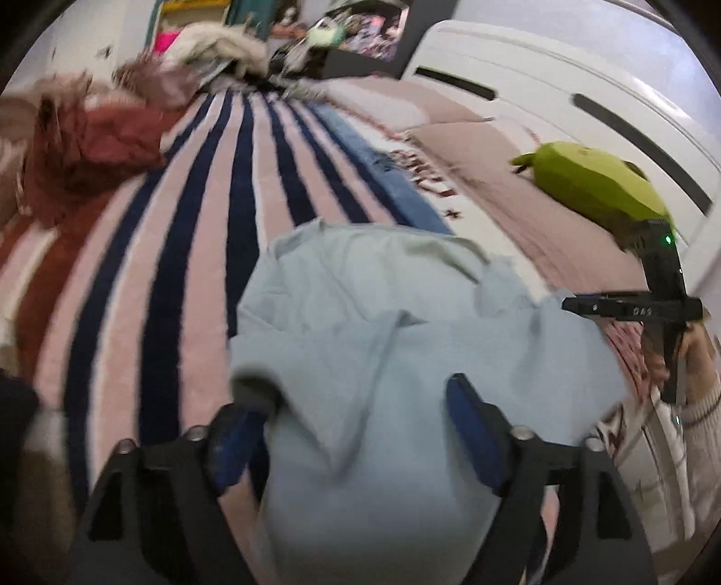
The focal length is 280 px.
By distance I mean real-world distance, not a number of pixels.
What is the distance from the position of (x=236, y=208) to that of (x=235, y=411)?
0.264 m

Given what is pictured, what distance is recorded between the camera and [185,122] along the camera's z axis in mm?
495

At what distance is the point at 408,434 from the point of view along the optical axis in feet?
0.365

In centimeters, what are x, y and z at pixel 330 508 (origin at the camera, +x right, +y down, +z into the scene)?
(-1.2, 8.7, 8.6)

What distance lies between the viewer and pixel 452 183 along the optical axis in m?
0.525

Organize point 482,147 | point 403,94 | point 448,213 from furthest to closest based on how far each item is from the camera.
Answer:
point 403,94 → point 482,147 → point 448,213

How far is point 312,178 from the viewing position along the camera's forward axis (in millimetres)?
387

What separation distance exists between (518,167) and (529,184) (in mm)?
52

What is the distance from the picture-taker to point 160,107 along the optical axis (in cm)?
51.5

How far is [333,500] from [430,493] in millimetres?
40

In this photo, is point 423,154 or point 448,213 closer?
point 448,213

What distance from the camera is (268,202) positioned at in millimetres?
311

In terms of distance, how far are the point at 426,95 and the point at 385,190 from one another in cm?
74.2

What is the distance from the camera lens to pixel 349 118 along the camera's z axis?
0.757 metres

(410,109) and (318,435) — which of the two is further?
(410,109)

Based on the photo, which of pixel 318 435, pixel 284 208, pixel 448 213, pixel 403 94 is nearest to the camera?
pixel 318 435

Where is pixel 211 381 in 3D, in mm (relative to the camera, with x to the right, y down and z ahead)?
(-92, 54, 148)

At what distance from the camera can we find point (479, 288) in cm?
27.6

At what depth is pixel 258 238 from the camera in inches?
10.16

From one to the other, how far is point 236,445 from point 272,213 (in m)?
0.267

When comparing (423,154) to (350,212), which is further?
(423,154)

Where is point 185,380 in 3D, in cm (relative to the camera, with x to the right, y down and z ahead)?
(-11.0, 5.4, 14.2)

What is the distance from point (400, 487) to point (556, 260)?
39.7 cm
